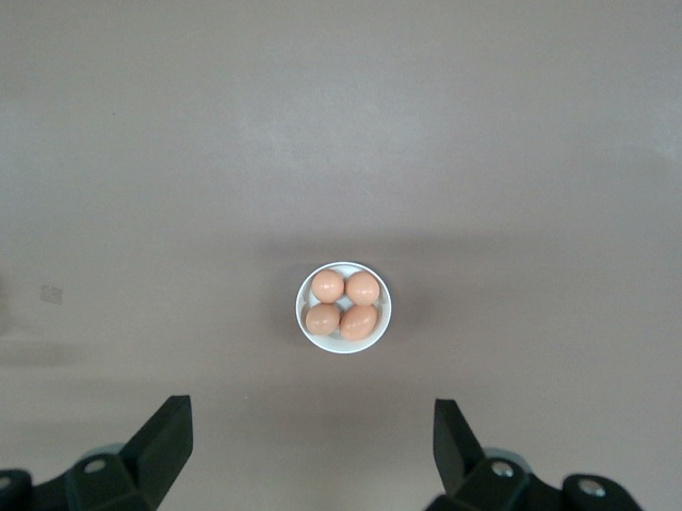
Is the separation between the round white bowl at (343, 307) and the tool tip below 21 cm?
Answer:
No.
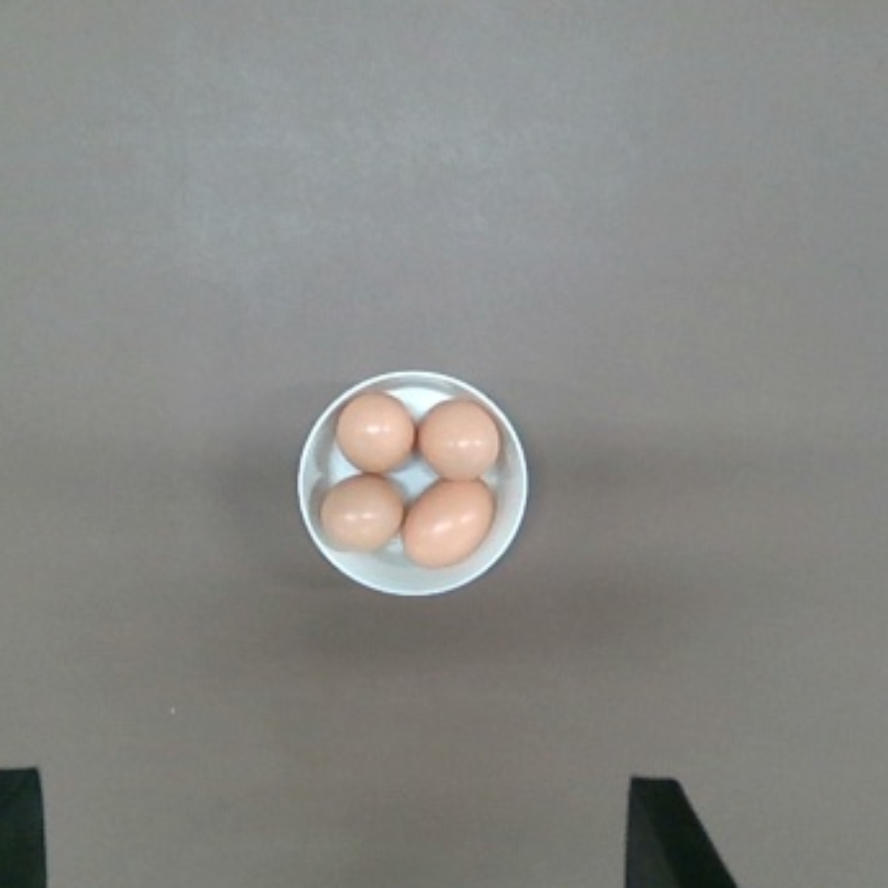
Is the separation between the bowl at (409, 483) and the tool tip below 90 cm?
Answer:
Yes.
